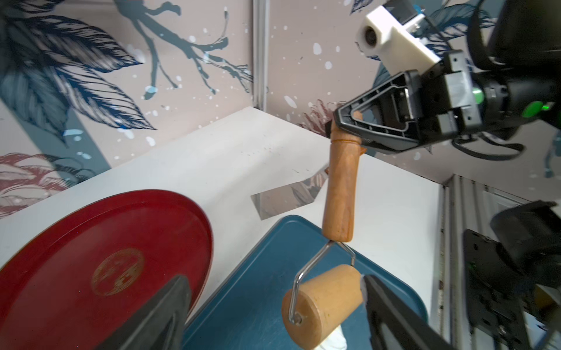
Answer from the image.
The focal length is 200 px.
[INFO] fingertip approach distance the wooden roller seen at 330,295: 3.6 centimeters
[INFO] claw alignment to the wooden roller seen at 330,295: Right by 4.3 centimeters / down by 6.7 centimeters
